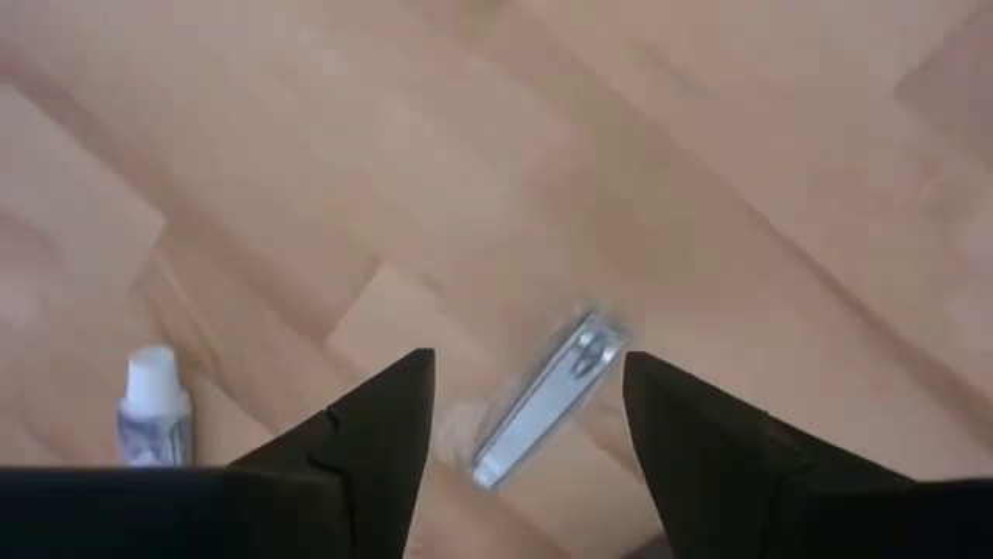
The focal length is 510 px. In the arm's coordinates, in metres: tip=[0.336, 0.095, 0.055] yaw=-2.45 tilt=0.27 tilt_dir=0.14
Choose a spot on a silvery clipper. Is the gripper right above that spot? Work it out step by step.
Silvery clipper: at (546, 395)
Going straight down, the gripper lands at: (569, 295)
Gap right in the image ≈ -0.006 m
Gap up in the image ≈ -0.034 m
Image right, in the arm's axes = (cos(yaw), sin(yaw)) = (cos(-2.45), sin(-2.45)) = (-0.770, -0.638)
Image up, in the arm's axes = (-sin(yaw), cos(yaw)) = (0.638, -0.770)
Move = gap right × image right + gap up × image up = -0.006 × (-0.770, -0.638) + (-0.034) × (0.638, -0.770) = (-0.017, 0.030) m
New position = tip + move = (0.336, 0.095) + (-0.017, 0.030) = (0.319, 0.125) m
Distance to move = √((-0.017)² + 0.030²) = 0.034 m
Lined up (within 0.02 m)? 0.034 ≥ 0.02, so no
